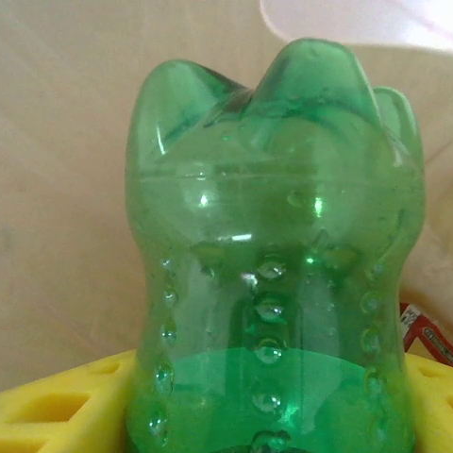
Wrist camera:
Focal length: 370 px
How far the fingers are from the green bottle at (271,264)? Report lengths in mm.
~41mm
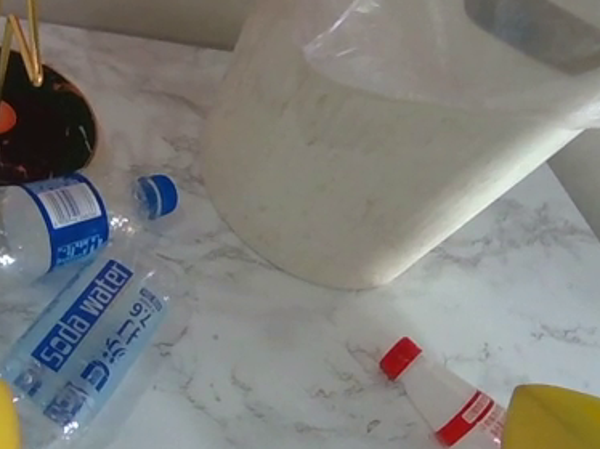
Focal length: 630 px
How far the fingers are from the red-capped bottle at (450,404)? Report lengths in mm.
~382mm
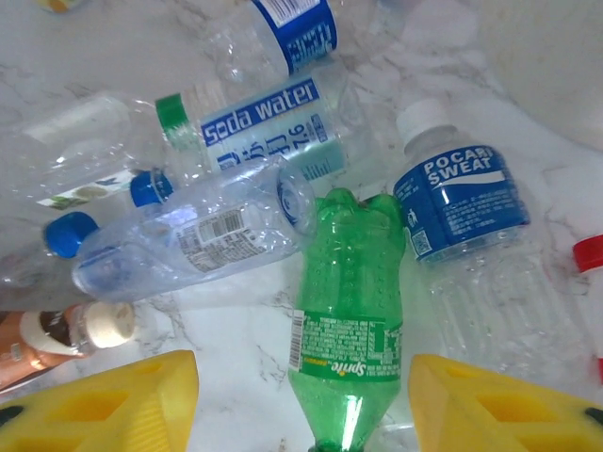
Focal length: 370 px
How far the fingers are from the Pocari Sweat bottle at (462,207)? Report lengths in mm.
~126mm
